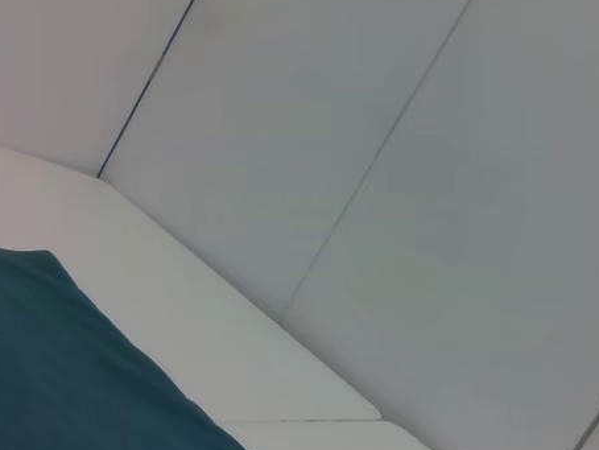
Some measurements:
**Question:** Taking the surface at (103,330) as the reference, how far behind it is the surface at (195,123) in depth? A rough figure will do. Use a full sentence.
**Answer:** The extra depth of the surface at (195,123) over the surface at (103,330) is 474 mm.

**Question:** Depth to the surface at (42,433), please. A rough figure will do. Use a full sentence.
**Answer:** Along the camera's viewing axis, the surface at (42,433) is 488 mm out.

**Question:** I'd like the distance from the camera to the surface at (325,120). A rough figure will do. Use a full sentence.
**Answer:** The surface at (325,120) appears at a camera distance of 1044 mm.

